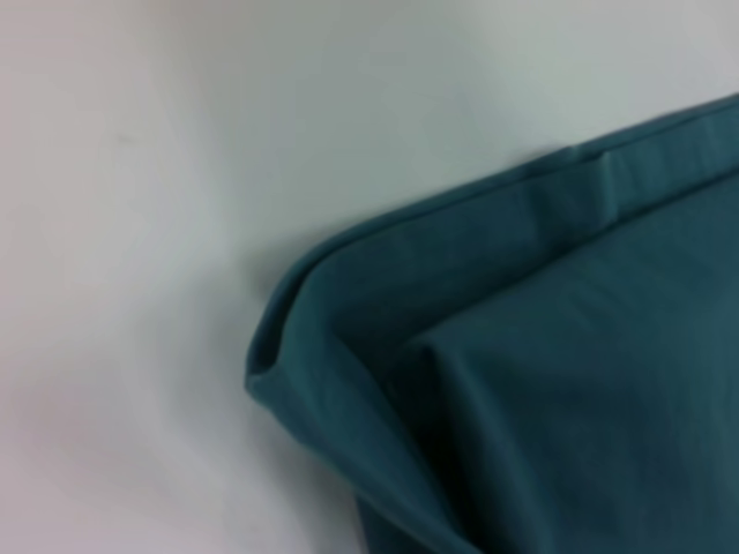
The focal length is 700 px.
[request] how far away is the point at (32,39) from the point at (448,176)
In centimetres, please.
[reply] 13
[request] how far away is the point at (427,65) from the point at (105,96)
In centimetres, please.
[reply] 11
[request] how far away is the point at (642,435) from the point at (335,103)
In centimetres, please.
[reply] 14
